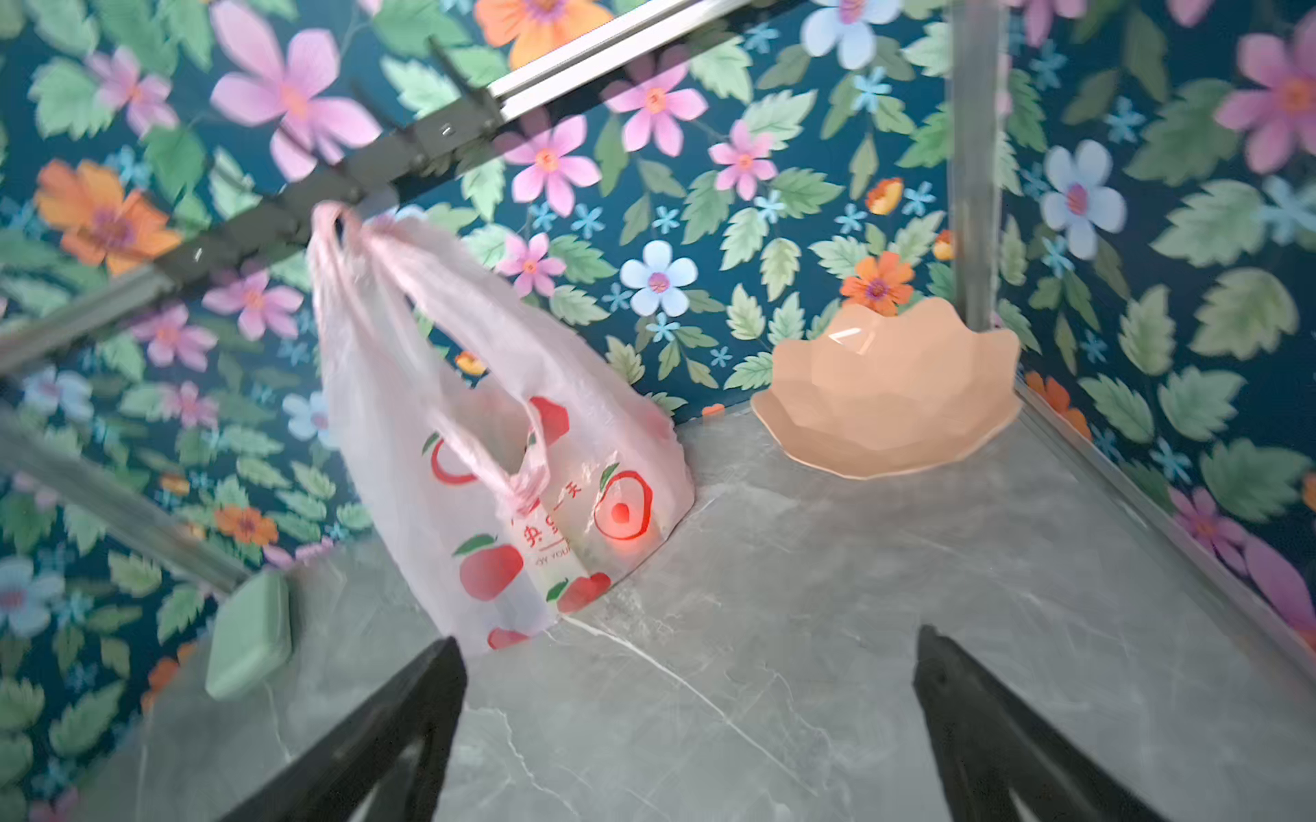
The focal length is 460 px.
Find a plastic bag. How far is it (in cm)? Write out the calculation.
Location: (523, 481)
Edge pixels: (375, 221), (595, 598)
Size in the image = sqrt((595 - 375)^2 + (598 - 221)^2) = 436 px
Real size: about 34.8 cm
Depth = focal length * real size / size in the image = 460 * 34.8 / 436 = 36.7 cm
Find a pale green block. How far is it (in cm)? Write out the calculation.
Location: (253, 635)
Edge pixels: (244, 691), (261, 572)
Size in the image = sqrt((261 - 244)^2 + (691 - 572)^2) = 120 px
Real size: about 15.9 cm
Depth = focal length * real size / size in the image = 460 * 15.9 / 120 = 61.0 cm
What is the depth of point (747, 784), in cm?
31.4
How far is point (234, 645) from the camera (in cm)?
56.3
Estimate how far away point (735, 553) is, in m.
0.447
